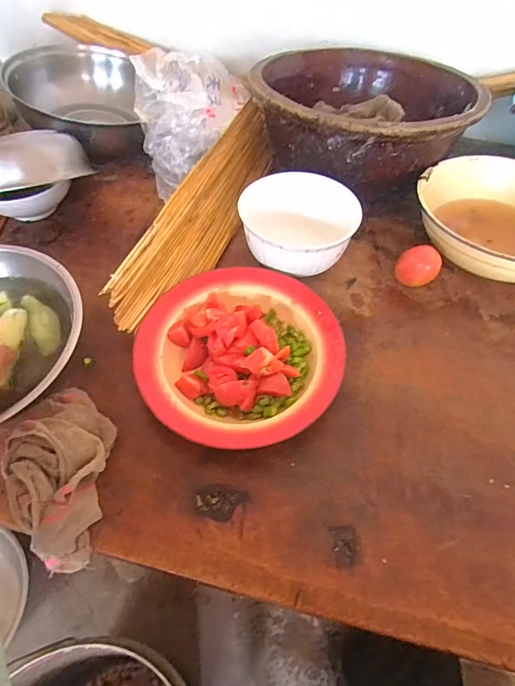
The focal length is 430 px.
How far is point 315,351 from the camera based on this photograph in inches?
19.64

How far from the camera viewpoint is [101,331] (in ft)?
1.739

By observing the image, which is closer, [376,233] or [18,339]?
[18,339]

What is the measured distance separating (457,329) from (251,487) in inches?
12.48

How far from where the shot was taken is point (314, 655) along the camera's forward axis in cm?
86.1

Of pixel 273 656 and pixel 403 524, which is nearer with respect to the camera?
pixel 403 524

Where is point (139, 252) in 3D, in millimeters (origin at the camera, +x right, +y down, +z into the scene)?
(-140, -107, 514)

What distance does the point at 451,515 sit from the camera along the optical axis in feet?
1.367

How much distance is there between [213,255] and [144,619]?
767mm

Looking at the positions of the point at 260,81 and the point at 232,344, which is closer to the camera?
the point at 232,344

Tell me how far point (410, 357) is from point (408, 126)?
29.7cm

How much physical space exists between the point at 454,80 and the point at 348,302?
464mm

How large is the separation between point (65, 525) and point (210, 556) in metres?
0.134

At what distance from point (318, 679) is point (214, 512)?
66.3 centimetres

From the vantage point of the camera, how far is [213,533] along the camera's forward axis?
0.408m

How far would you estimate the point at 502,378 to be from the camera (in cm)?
49.9

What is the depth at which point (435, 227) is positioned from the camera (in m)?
0.567

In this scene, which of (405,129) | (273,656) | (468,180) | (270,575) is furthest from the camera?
(273,656)

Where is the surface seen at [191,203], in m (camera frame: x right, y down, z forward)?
(-0.089, -0.189, 0.586)

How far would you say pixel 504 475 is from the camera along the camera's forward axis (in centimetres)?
43.7

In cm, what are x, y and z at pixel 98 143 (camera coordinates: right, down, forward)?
(-26.3, -33.0, 71.9)

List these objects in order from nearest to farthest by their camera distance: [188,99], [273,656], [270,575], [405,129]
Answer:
[270,575]
[405,129]
[188,99]
[273,656]

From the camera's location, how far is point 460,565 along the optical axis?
0.390m
